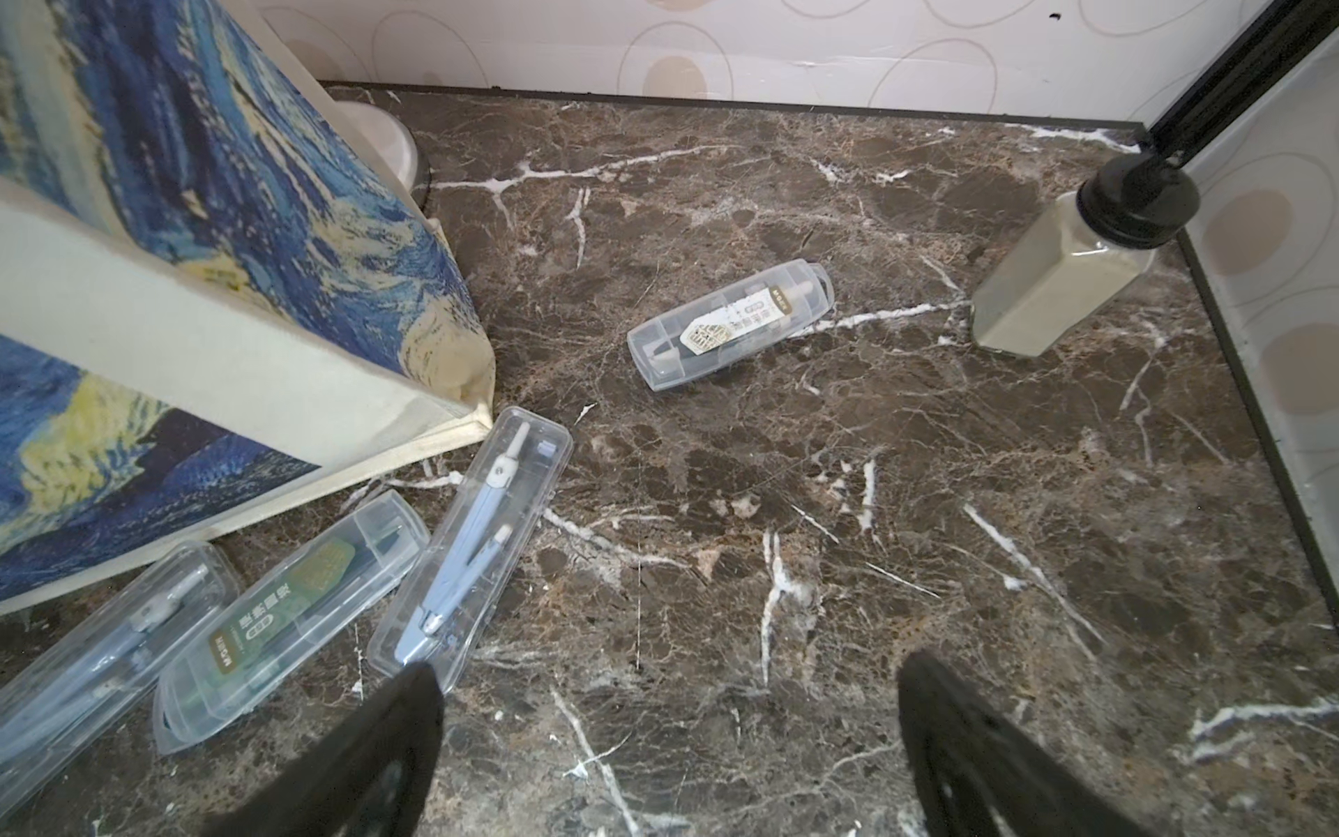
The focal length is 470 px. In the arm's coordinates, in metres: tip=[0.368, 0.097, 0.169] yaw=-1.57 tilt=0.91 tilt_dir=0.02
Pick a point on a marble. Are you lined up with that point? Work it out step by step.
Marble: at (890, 492)
Spot straight below the gripper: (674, 666)
Offset right in the image ≈ 0.123 m
Offset up in the image ≈ 0.085 m
Image right, in the arm's axes = (cos(yaw), sin(yaw)) = (cos(-1.57), sin(-1.57)) = (0.001, -1.000)
Image up, in the arm's axes = (-sin(yaw), cos(yaw)) = (1.000, 0.001)
Move = offset right × image right + offset up × image up = 0.123 × (0.001, -1.000) + 0.085 × (1.000, 0.001) = (0.085, -0.123) m
New position = tip + move = (0.368, 0.097) + (0.085, -0.123) = (0.453, -0.026) m
Length of the move = √(0.085² + (-0.123)²) = 0.150 m
Lined up (within 0.02 m)? 0.150 ≥ 0.02, so no
